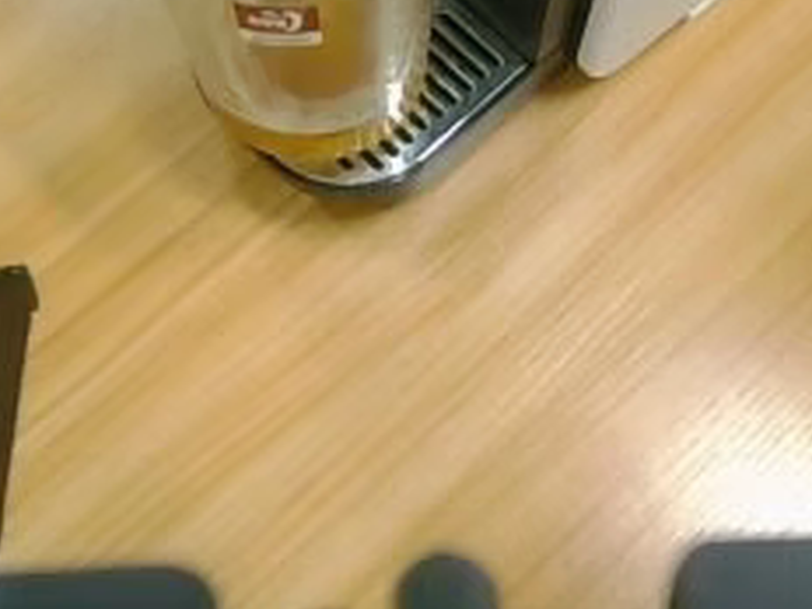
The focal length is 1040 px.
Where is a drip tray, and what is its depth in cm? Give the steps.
Position in the image: (474, 71)
Edge pixels: (337, 191), (493, 29)
Apparent span = √((493 − 337)² + (191 − 29)²) = 225 px
True span ≈ 6.7 cm
Distance = focal length × true span ÷ apparent span = 1040 × 6.7 ÷ 225 = 31.0 cm
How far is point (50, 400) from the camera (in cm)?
29.1
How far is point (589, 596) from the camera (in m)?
0.28
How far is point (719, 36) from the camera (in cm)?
33.3
